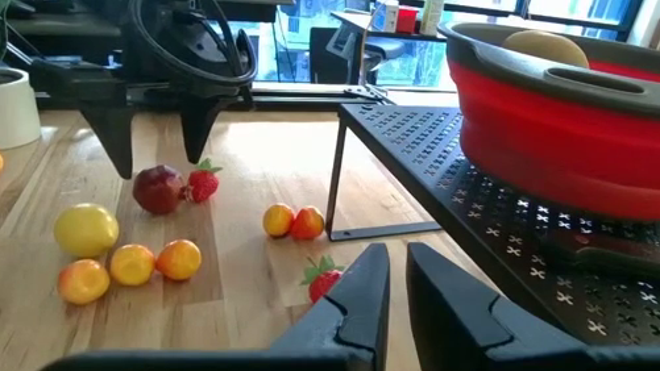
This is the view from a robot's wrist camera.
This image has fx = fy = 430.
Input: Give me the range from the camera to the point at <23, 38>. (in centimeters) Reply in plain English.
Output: The point at <23, 38> is at a depth of 84.8 centimeters.
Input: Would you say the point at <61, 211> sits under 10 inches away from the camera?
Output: no
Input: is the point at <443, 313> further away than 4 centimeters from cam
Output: yes
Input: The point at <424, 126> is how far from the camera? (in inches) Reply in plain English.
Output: The estimated depth of the point at <424, 126> from the camera is 13.0 inches.
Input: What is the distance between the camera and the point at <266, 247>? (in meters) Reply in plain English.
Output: From the lens, the point at <266, 247> is about 0.402 meters away.
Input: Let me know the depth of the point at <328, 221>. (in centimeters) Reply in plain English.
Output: Looking through the camera, the point at <328, 221> is about 41.4 centimeters away.
